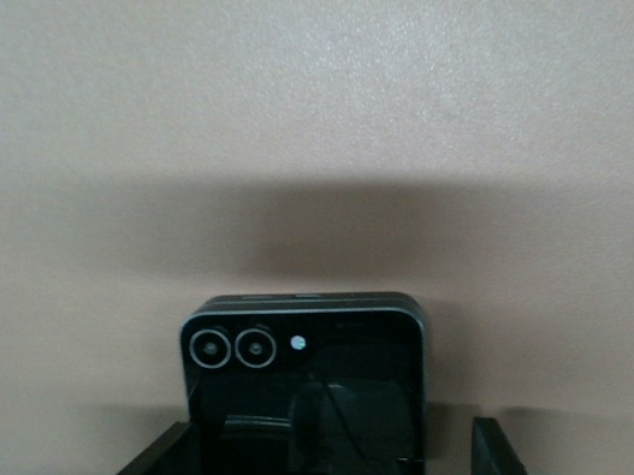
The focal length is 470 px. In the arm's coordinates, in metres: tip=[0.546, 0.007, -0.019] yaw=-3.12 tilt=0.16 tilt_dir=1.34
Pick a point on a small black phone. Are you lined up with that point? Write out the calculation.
Small black phone: pixel (307, 421)
Spot straight below the gripper: (335, 427)
Offset right in the image ≈ -0.006 m
Offset up in the image ≈ 0.018 m
Image right, in the arm's axes = (cos(yaw), sin(yaw)) = (cos(-3.12), sin(-3.12)) = (-1.000, -0.022)
Image up, in the arm's axes = (-sin(yaw), cos(yaw)) = (0.022, -1.000)
Move = offset right × image right + offset up × image up = -0.006 × (-1.000, -0.022) + 0.018 × (0.022, -1.000) = (0.006, -0.018) m
Target = tip + move = (0.546, 0.007) + (0.006, -0.018) = (0.552, -0.011) m
Distance to move = √(0.006² + (-0.018)²) = 0.019 m
Lined up (within 0.02 m)? 0.019 < 0.02, so yes
